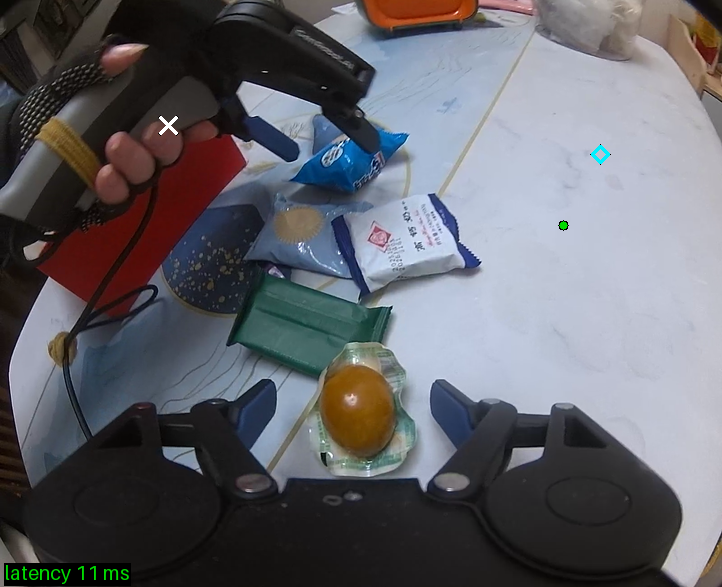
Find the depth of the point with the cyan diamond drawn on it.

Roughly 21.6 centimeters.

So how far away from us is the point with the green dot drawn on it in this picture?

19.7 centimeters or so.

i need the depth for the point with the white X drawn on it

13.1 centimeters from the camera.

